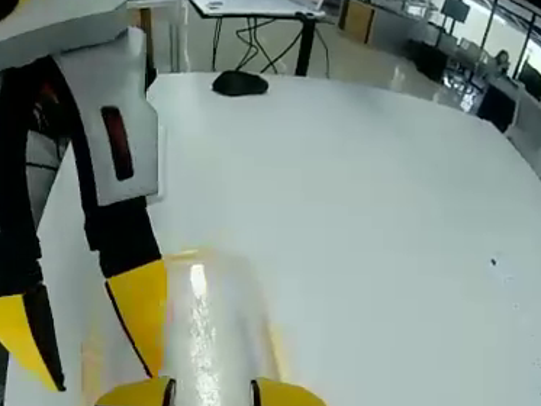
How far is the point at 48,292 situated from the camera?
0.699 ft

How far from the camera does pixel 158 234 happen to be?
283 millimetres

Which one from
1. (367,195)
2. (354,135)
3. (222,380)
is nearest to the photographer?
(222,380)

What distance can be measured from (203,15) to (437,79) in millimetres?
4565

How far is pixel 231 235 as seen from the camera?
0.983 ft

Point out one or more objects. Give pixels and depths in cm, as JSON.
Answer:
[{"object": "container", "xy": [205, 331], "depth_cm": 22.6}, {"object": "mouse", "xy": [241, 81], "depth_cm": 52.0}]

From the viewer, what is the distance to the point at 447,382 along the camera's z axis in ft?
0.748

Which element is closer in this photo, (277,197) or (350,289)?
(350,289)

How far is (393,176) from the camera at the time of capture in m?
0.431

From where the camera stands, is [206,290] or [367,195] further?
[367,195]

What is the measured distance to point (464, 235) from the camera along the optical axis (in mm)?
379

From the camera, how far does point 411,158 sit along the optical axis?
0.483 meters

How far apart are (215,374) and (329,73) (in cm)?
304.1

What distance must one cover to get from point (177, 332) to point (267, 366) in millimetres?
77

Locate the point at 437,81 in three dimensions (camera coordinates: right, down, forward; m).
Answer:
(2.592, -1.829, 3.879)

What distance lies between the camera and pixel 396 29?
12.909ft

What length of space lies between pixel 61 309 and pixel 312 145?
1.243 ft

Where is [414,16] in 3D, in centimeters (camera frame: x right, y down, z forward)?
(251.4, -303.7, 395.2)
